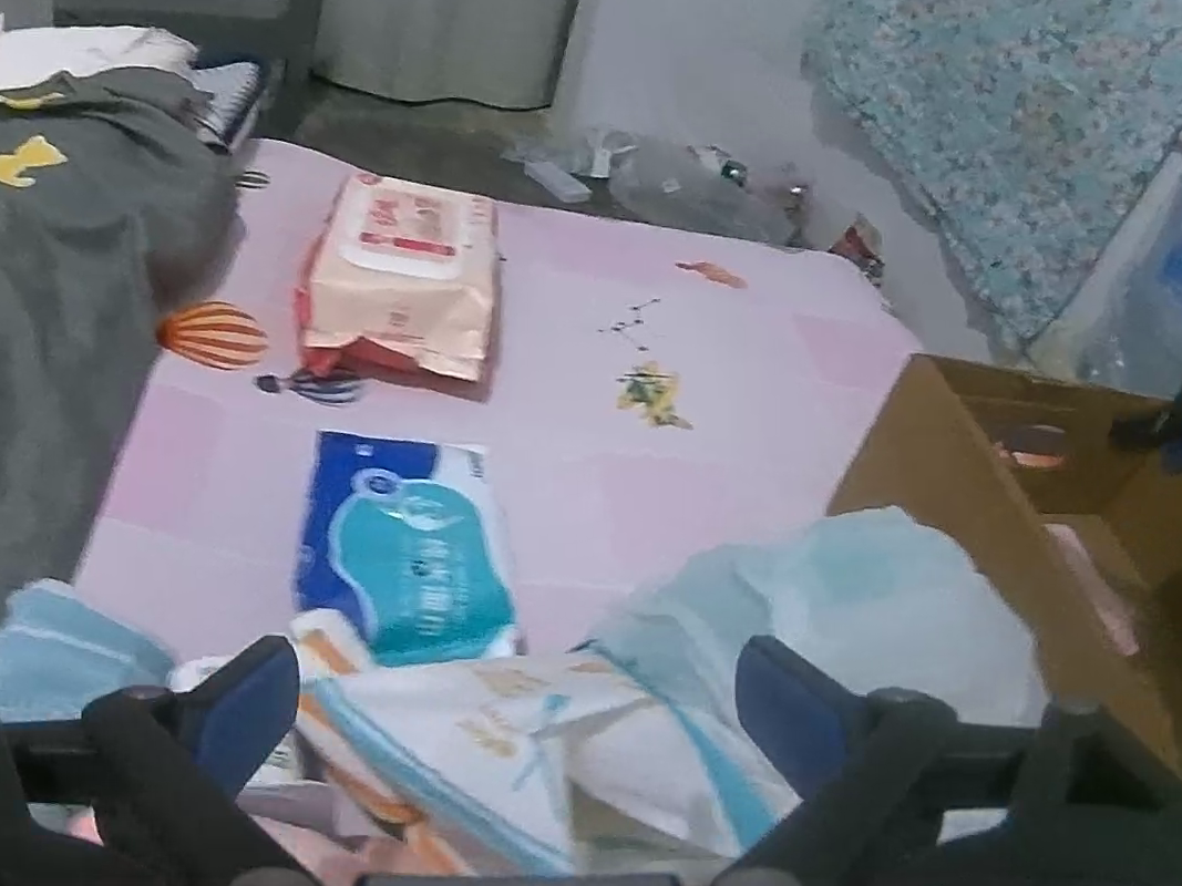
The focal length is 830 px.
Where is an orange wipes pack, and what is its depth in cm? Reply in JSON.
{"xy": [398, 278], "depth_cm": 46.3}
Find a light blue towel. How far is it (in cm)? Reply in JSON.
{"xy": [65, 652], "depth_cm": 24.8}
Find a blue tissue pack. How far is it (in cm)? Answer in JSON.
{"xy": [398, 554], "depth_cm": 32.0}
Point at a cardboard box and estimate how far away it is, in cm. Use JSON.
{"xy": [1007, 500], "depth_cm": 32.2}
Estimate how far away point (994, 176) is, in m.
1.291
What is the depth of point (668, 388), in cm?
53.2
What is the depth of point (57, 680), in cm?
24.1
